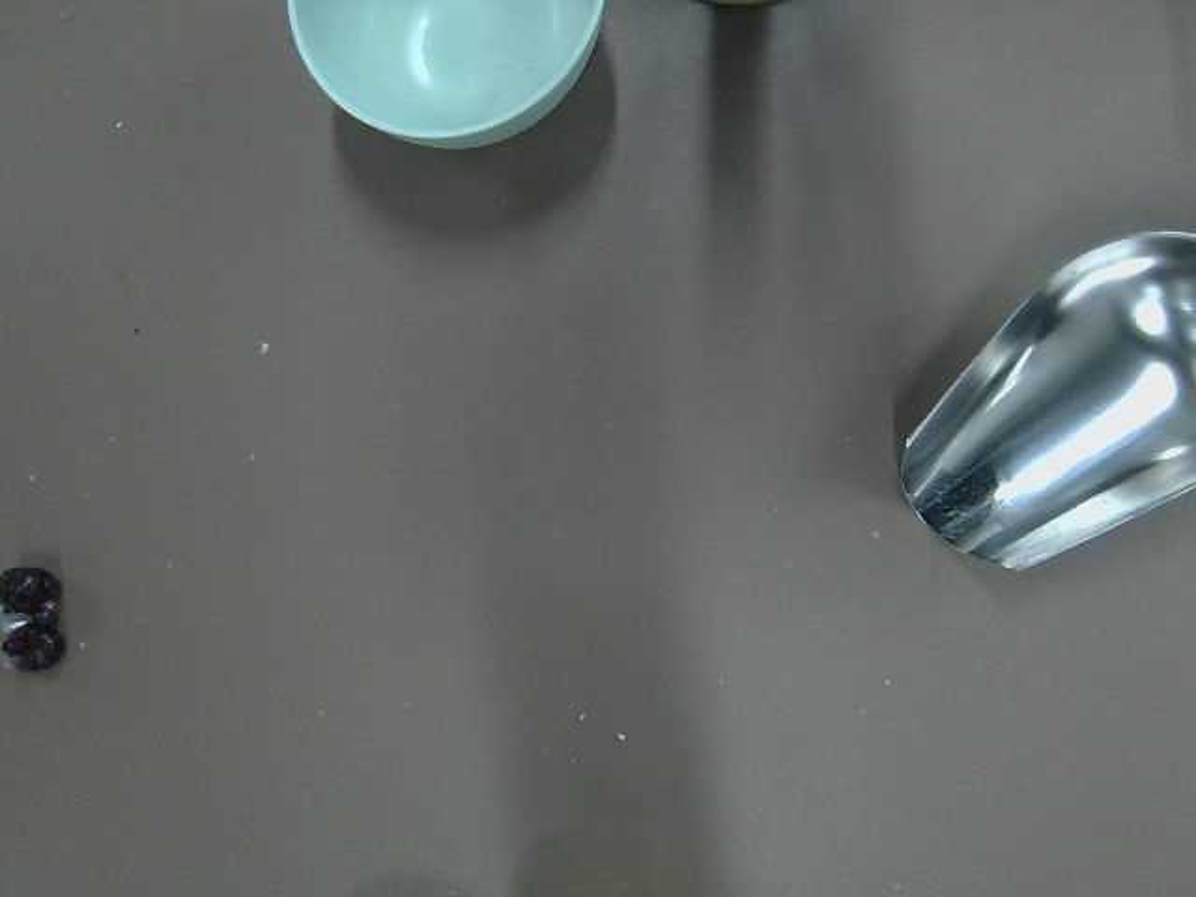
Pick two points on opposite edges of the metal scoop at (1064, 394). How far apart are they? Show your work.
Physical size ≈ 9.3 cm
Opposite edges: (1022, 307), (1125, 521)
Size in the image = sqrt((1125 - 1022)^2 + (521 - 307)^2) = 237 px
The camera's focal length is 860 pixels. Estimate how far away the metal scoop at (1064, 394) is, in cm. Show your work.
Distance from the camera = focal length * physical size / size in the image = 860 * 9.3 / 237 = 33.7 cm
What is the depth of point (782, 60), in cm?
38.4
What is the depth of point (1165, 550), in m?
0.355
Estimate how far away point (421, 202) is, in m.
0.405
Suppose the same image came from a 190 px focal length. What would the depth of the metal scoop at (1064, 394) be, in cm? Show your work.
Distance from the camera = focal length * physical size / size in the image = 190 * 9.3 / 237 = 7.5 cm
